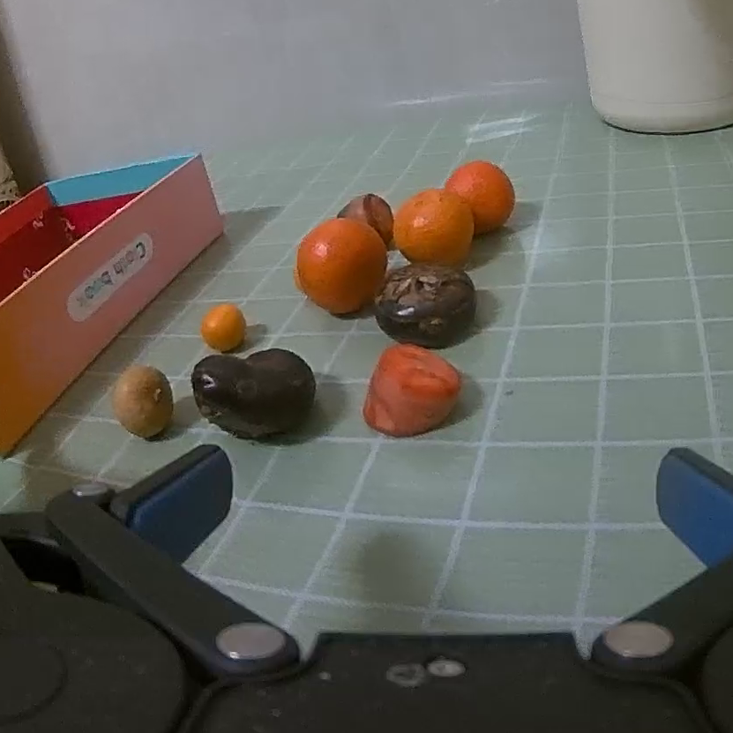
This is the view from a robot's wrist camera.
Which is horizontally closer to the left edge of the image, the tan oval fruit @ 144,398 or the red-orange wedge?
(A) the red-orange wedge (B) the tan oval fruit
(B)

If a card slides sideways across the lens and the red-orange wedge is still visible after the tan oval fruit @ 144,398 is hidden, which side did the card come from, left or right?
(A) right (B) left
(B)

